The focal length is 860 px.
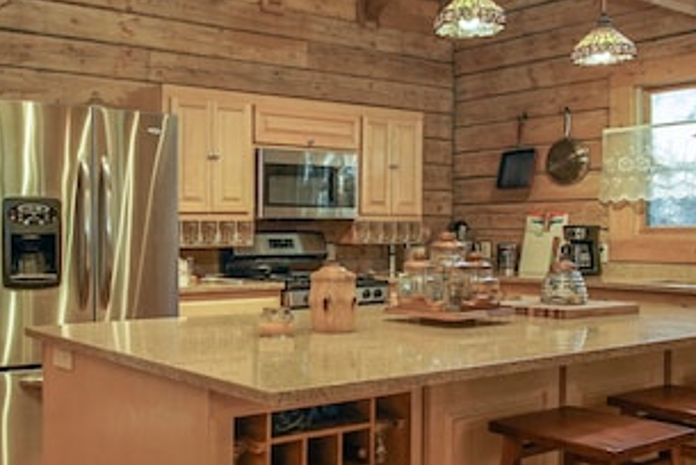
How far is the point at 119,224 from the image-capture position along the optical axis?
3743 mm

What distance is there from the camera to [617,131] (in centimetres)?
545

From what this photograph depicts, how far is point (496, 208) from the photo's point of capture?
20.0 feet

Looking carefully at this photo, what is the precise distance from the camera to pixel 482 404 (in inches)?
93.0

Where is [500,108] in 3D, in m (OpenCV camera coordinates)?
(1.02, -0.84, 6.09)

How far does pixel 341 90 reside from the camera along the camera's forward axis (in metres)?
5.69

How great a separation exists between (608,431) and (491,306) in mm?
801

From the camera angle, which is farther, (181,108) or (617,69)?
(617,69)

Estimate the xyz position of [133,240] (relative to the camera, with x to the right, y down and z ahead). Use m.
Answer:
(-0.97, 0.04, 3.79)

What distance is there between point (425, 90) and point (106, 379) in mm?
4351

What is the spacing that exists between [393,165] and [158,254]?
2.15m

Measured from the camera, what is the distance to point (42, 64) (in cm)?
433

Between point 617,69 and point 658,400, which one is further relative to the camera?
point 617,69

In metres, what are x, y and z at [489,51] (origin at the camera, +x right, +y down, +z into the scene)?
(0.95, -1.25, 6.17)

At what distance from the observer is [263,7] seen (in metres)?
5.27

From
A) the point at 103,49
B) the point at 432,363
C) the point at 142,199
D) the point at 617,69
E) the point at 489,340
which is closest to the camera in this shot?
the point at 432,363

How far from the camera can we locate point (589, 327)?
281 cm

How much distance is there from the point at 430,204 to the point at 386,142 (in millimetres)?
804

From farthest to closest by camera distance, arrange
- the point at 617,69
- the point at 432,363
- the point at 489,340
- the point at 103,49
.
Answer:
the point at 617,69, the point at 103,49, the point at 489,340, the point at 432,363

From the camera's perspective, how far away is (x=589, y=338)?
8.23 ft

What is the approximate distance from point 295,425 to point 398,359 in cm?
30

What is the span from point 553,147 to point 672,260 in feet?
3.45

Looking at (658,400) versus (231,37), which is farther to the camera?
(231,37)
